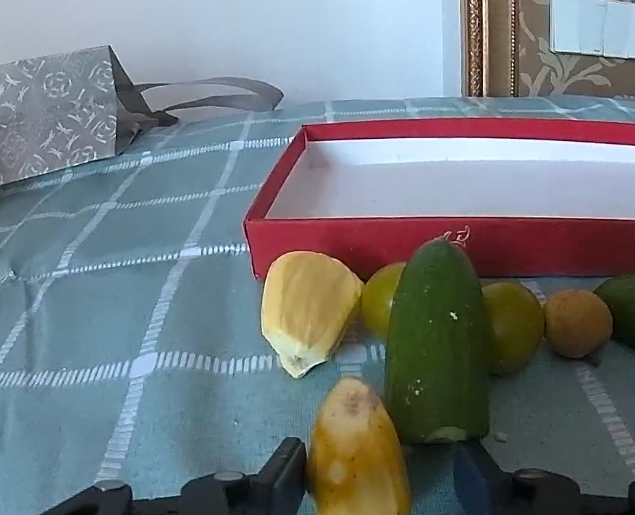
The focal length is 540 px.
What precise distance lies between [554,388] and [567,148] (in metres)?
0.273

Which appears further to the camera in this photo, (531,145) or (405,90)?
(405,90)

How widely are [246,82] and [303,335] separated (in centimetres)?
48.9

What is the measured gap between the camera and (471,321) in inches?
6.49

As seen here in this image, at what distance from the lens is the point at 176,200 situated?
0.403 meters

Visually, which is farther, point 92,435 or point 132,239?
point 132,239

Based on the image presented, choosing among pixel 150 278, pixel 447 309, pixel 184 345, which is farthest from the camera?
pixel 150 278

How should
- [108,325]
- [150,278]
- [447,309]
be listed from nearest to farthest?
1. [447,309]
2. [108,325]
3. [150,278]

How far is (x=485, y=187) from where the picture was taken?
359 millimetres

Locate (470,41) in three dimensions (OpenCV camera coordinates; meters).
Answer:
(0.199, -0.300, 0.680)

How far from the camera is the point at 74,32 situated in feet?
2.422

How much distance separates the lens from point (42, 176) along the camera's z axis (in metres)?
0.522

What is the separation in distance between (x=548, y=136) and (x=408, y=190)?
0.134 m

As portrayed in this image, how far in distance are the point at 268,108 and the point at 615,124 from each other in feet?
1.335

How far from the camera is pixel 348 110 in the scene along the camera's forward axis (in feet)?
1.968

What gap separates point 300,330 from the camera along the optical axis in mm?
195

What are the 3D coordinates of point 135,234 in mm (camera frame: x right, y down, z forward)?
(-124, -17, 354)

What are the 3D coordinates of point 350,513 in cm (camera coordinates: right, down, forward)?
(0.7, 6.2, 12.1)

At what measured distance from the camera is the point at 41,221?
1.334ft

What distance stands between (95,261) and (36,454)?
163mm

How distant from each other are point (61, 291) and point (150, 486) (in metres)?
0.173

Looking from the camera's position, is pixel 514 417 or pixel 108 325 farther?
pixel 108 325

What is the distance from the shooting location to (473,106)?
1.956 feet
